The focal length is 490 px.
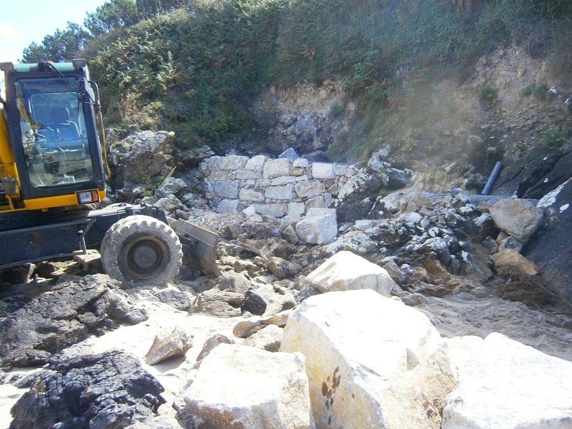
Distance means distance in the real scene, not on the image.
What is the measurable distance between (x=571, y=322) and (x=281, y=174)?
749 centimetres

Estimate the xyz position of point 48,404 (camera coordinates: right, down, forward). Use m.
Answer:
(-1.41, 1.13, 2.91)

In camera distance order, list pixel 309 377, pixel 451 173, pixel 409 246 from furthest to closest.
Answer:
pixel 451 173
pixel 409 246
pixel 309 377

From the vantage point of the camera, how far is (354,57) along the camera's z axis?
13102 mm

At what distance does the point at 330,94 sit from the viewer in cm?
1382

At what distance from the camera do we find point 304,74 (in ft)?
47.3

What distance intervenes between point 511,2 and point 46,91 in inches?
381

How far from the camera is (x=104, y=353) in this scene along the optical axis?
3.30 m

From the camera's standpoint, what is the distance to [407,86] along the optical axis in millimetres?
11648

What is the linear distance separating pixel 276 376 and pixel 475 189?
7568 millimetres

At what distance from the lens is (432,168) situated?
990 centimetres

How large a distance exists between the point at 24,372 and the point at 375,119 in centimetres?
1003

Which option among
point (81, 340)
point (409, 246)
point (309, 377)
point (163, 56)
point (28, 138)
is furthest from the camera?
point (163, 56)

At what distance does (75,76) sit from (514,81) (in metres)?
8.42

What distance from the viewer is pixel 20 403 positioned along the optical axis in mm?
3043

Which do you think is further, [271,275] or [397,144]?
[397,144]

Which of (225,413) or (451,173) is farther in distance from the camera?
(451,173)

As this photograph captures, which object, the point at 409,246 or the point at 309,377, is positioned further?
the point at 409,246

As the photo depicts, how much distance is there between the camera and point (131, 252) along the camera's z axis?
649 centimetres

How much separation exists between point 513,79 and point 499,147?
164 cm

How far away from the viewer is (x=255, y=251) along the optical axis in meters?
8.48

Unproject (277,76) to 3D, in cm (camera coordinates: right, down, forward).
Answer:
(-25, -425, 1509)

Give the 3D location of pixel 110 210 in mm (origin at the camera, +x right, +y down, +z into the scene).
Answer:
(-2518, -52, 7027)
